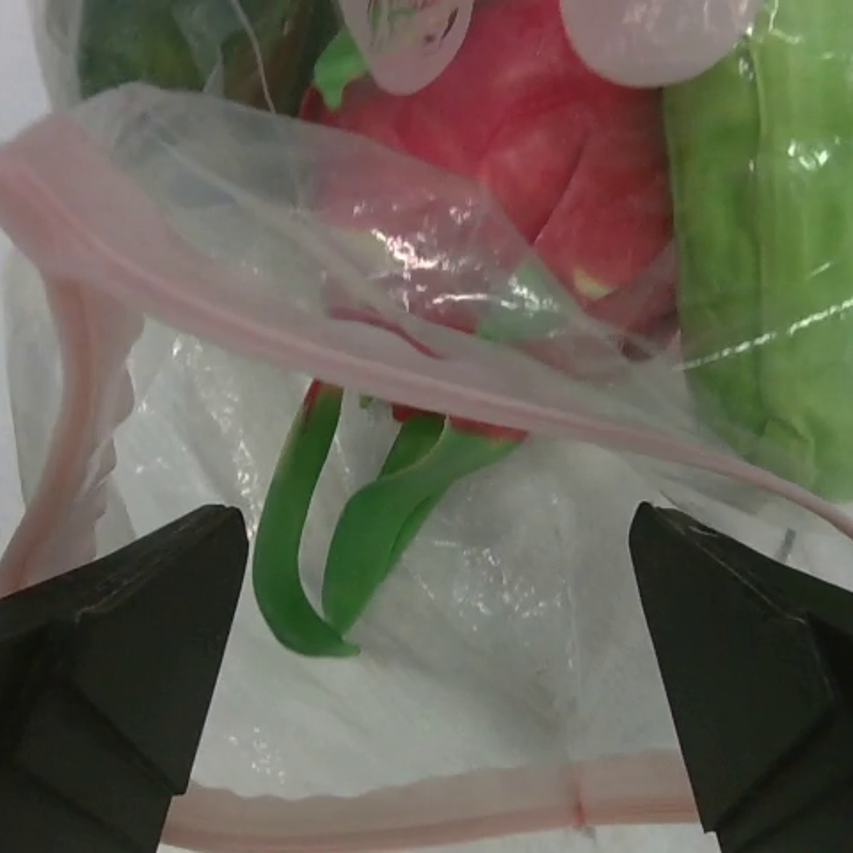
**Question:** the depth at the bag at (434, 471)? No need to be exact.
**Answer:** roughly 6 inches

